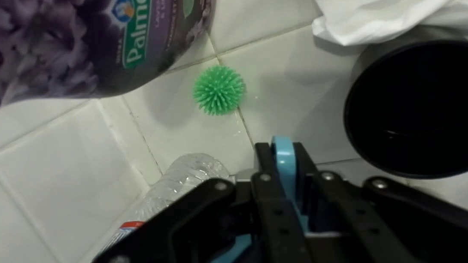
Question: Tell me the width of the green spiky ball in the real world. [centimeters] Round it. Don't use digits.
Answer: Four centimetres

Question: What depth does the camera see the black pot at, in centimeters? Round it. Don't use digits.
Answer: Twenty centimetres

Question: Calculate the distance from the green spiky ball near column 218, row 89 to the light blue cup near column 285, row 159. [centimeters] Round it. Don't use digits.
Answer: Ten centimetres

